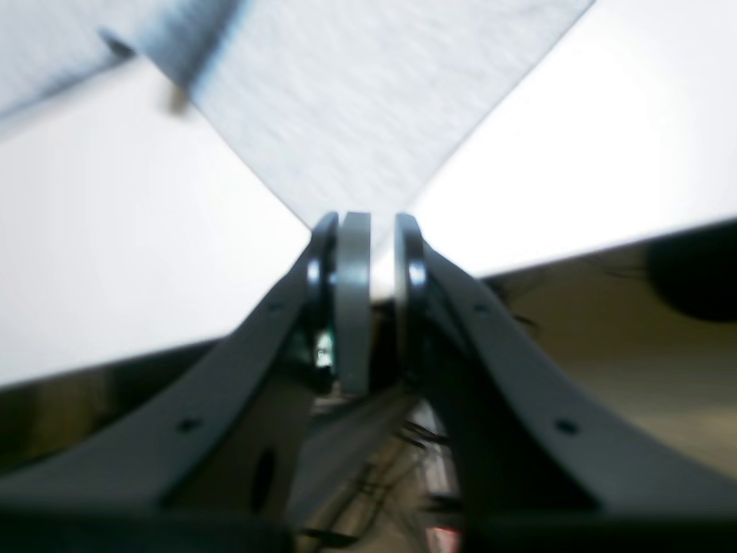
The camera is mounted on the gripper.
Tell me the distance from the viewpoint to the spot at pixel (407, 124). Reply in plain English.
Close to 161 millimetres.

Hey, which is nearer the camera, the spot at pixel (582, 22) or the spot at pixel (208, 402)? Reply in plain English.
Closer: the spot at pixel (208, 402)

Compare the depth of the spot at pixel (419, 157) and the spot at pixel (198, 273); which is closer to the camera? Reply in plain English.
The closer one is the spot at pixel (419, 157).

What's the z-distance of the spot at pixel (99, 206) from the camera? Reply in plain English.
Close to 203 millimetres.

Distance of the spot at pixel (672, 91) from the lens? Reply in plain English.
Estimated at 134 millimetres.

